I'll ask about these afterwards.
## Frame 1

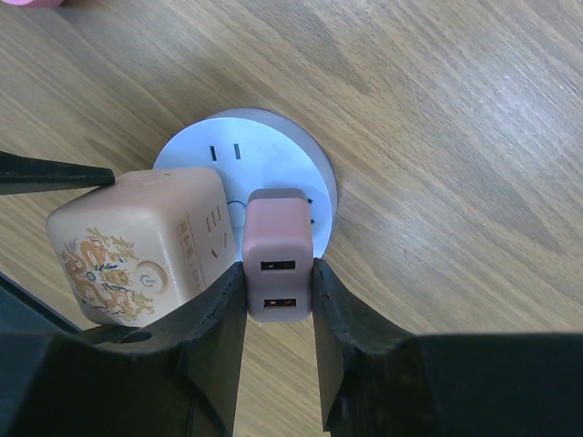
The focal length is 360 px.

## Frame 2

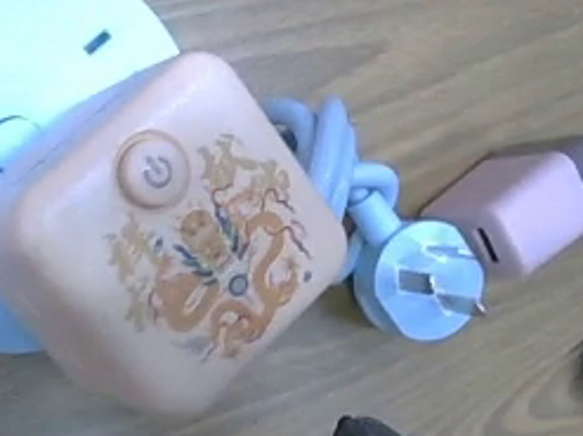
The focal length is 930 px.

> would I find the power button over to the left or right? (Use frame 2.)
left
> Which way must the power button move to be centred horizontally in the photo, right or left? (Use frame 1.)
right
